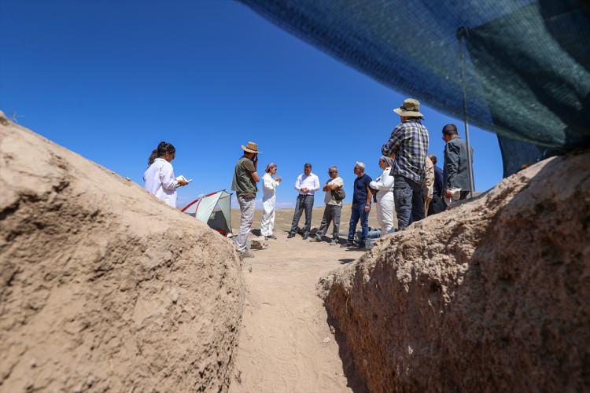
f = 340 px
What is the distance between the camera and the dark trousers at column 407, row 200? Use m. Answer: 5.0m
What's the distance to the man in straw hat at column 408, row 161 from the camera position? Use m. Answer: 4.9m
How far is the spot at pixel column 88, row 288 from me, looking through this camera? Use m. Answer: 2.4m
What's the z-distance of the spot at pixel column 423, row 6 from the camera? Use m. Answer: 2.4m
